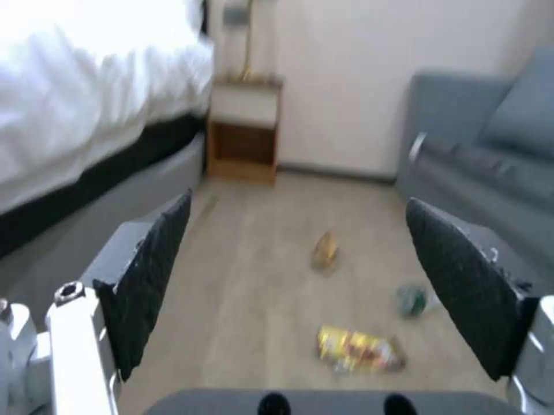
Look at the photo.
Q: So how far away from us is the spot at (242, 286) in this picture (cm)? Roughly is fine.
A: 87 cm
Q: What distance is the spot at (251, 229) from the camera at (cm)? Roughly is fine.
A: 119 cm
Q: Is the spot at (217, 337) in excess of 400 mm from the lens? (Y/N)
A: Y
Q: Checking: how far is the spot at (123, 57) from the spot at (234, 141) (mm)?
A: 1166 mm
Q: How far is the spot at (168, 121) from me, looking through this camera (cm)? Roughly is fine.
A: 115 cm
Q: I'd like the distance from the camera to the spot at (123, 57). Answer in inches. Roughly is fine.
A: 28 in
